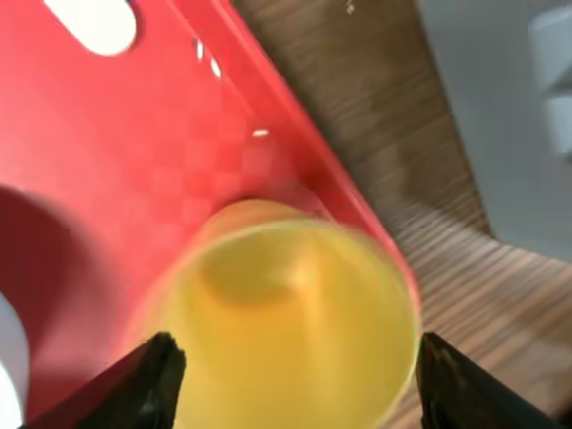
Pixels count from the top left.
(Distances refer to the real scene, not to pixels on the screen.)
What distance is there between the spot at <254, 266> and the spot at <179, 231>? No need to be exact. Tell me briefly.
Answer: I'd say 0.04 m.
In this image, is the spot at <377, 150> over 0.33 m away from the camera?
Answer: No
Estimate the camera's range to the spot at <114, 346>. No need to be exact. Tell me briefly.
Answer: It's roughly 0.18 m from the lens.
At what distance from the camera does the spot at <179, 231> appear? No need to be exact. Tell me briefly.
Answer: About 0.17 m.
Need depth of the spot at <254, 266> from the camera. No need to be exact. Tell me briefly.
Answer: Around 0.16 m.
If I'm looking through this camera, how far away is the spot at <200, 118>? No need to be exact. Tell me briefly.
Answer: Around 0.16 m.
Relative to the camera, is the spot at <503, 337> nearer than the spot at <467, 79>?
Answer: No
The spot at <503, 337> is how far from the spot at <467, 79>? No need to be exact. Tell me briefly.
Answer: They're about 0.17 m apart.
